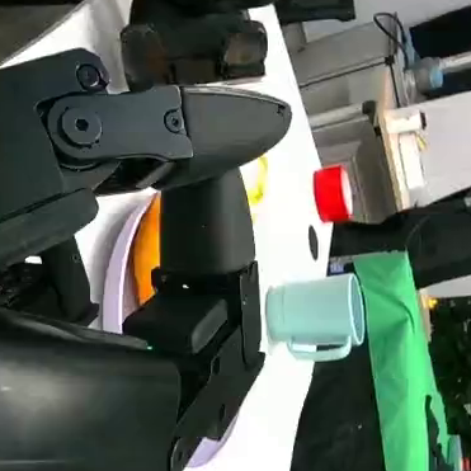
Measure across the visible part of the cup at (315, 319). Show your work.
Real size ≈ 9.1 cm
Edges: (309, 281), (323, 361)
Apparent size = sqrt((323 - 309)^2 + (361 - 281)^2) = 81 px
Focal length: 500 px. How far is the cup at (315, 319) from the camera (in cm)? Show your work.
Depth = focal length * real size / apparent size = 500 * 9.1 / 81 = 56.2 cm
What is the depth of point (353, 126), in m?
1.736
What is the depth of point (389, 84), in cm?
174.5
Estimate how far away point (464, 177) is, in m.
1.962
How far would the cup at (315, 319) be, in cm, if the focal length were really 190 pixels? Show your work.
Depth = focal length * real size / apparent size = 190 * 9.1 / 81 = 21.3 cm
